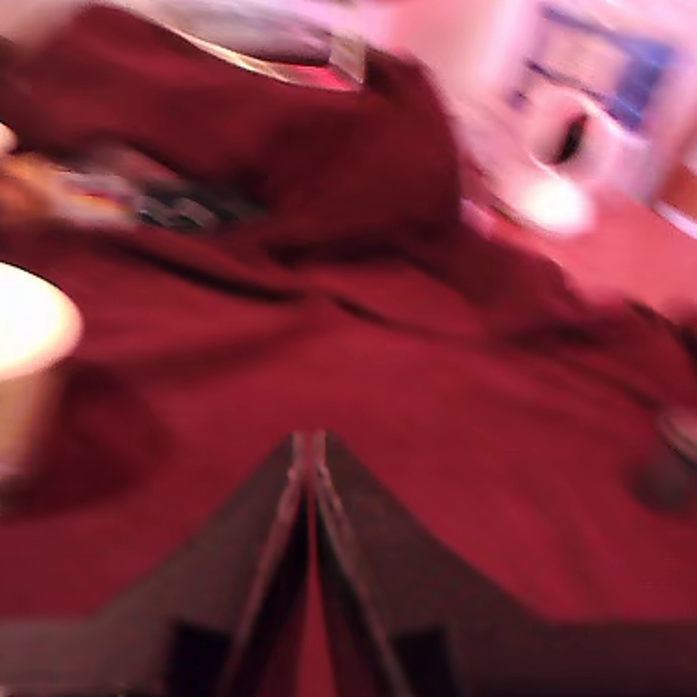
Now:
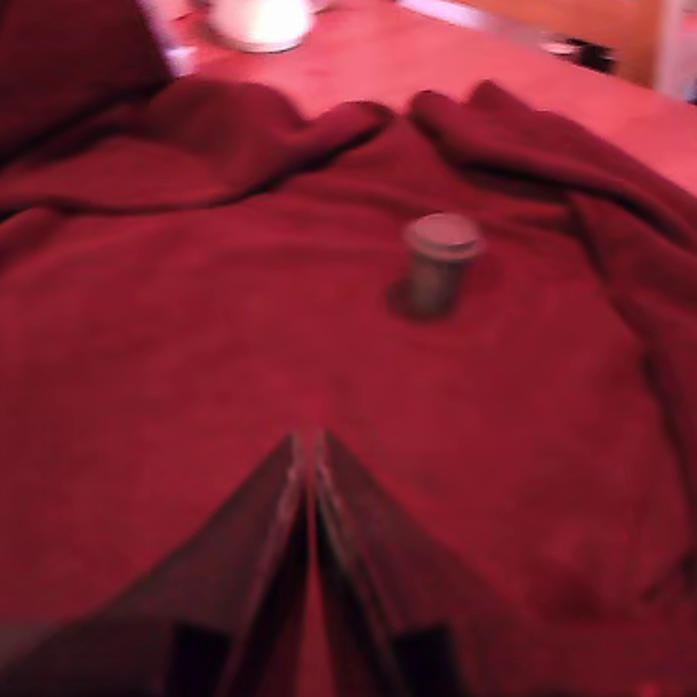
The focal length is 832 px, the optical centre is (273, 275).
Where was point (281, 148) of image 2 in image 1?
[550, 318]
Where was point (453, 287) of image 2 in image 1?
[694, 489]
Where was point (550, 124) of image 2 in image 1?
out of view
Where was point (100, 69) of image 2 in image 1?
[414, 207]
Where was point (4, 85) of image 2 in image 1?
[336, 199]
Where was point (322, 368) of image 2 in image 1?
[554, 514]
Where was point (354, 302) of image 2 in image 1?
[591, 469]
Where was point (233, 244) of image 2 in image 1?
[488, 384]
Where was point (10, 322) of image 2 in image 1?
[295, 384]
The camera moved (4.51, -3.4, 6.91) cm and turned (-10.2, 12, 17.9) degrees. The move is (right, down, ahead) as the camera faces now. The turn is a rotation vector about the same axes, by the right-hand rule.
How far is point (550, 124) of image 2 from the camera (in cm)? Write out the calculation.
Match in image 1: out of view, so can't triangulate
Depth by eye ≈ 54.2 cm
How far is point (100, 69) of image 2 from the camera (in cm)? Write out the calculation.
Match in image 1: (414, 207)
Lens distortion: small
Without the rotation = (414, 207) rotated by (10.2, -12, -17.9) degrees = (191, 43)
Shift in x = 191 − 100 = 91 px
Pixels from centre = 191 − 273 = -82 px
Depth = (focal length × move right − pixels from centre × move ahead) ÷ shift = (832 × 4.51 − (-82) × 6.91) ÷ 91 = (3752.32 − (-566.62)) ÷ 91 = 4318.94 ÷ 91 = 47.5 cm
